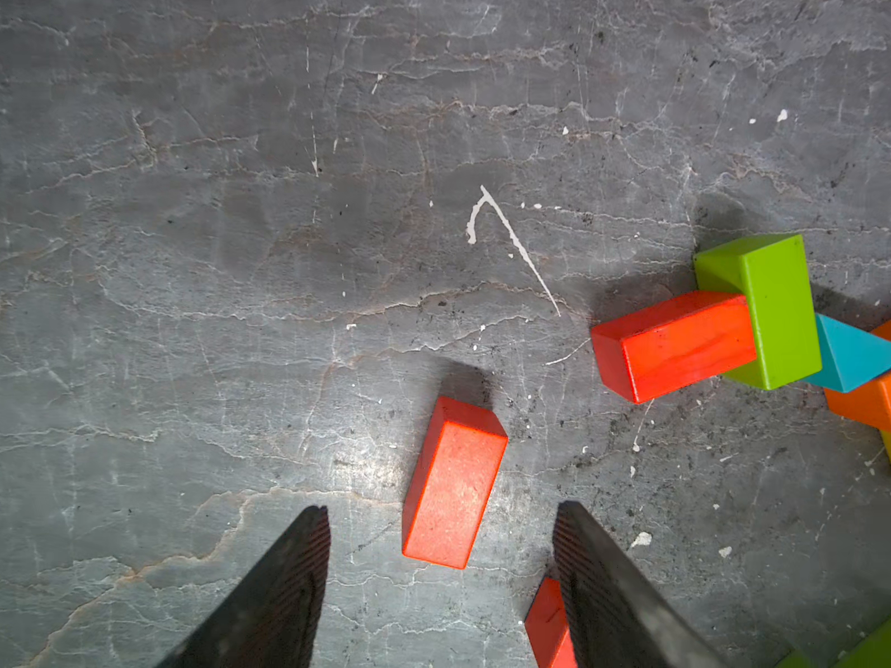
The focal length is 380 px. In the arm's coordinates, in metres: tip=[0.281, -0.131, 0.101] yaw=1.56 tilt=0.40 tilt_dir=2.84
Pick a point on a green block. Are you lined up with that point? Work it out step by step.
Green block: pixel (758, 266)
Spot straight below the gripper: (420, 413)
Gap right in the image ≈ 0.143 m
Gap up in the image ≈ 0.065 m
Image right, in the arm's axes = (cos(yaw), sin(yaw)) = (cos(1.56), sin(1.56)) = (0.011, 1.000)
Image up, in the arm's axes = (-sin(yaw), cos(yaw)) = (-1.000, 0.011)
Move = gap right × image right + gap up × image up = 0.143 × (0.011, 1.000) + 0.065 × (-1.000, 0.011) = (-0.063, 0.144) m
New position = tip + move = (0.281, -0.131) + (-0.063, 0.144) = (0.218, 0.013) m
Length of the move = √((-0.063)² + 0.144²) = 0.157 m
Lined up (within 0.02 m)? 0.157 ≥ 0.02, so no
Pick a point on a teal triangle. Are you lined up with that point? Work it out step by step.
Teal triangle: pixel (858, 354)
Spot straight below the gripper: (420, 413)
Gap right in the image ≈ 0.199 m
Gap up in the image ≈ 0.026 m
Image right, in the arm's axes = (cos(yaw), sin(yaw)) = (cos(1.56), sin(1.56)) = (0.011, 1.000)
Image up, in the arm's axes = (-sin(yaw), cos(yaw)) = (-1.000, 0.011)
Move = gap right × image right + gap up × image up = 0.199 × (0.011, 1.000) + 0.026 × (-1.000, 0.011) = (-0.024, 0.199) m
New position = tip + move = (0.281, -0.131) + (-0.024, 0.199) = (0.257, 0.068) m
Length of the move = √((-0.024)² + 0.199²) = 0.200 m
Lined up (within 0.02 m)? 0.200 ≥ 0.02, so no
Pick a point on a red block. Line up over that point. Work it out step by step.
Red block: pixel (683, 340)
Spot straight below the gripper: (420, 413)
Gap right in the image ≈ 0.112 m
Gap up in the image ≈ 0.035 m
Image right, in the arm's axes = (cos(yaw), sin(yaw)) = (cos(1.56), sin(1.56)) = (0.011, 1.000)
Image up, in the arm's axes = (-sin(yaw), cos(yaw)) = (-1.000, 0.011)
Move = gap right × image right + gap up × image up = 0.112 × (0.011, 1.000) + 0.035 × (-1.000, 0.011) = (-0.034, 0.112) m
New position = tip + move = (0.281, -0.131) + (-0.034, 0.112) = (0.247, -0.019) m
Length of the move = √((-0.034)² + 0.112²) = 0.117 m
Lined up before moving (within 0.02 m)? 0.117 ≥ 0.02, so no
